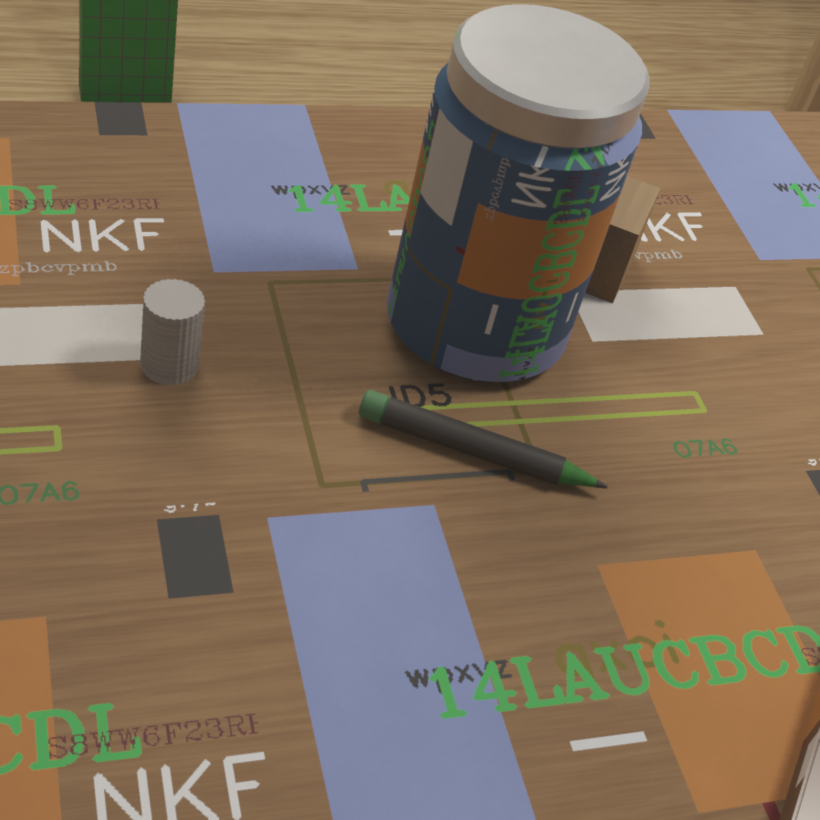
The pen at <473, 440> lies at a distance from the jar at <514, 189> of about 9.1 centimetres.
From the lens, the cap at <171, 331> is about 46.8 centimetres away.
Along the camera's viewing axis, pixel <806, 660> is 45.1 centimetres out.
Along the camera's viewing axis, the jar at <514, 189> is 44.7 centimetres out.
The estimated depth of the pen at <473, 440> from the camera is 48.2 centimetres.
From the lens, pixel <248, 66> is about 185.1 centimetres away.
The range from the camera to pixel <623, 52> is 46.1 centimetres.
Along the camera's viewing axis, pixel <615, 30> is 210.2 centimetres out.
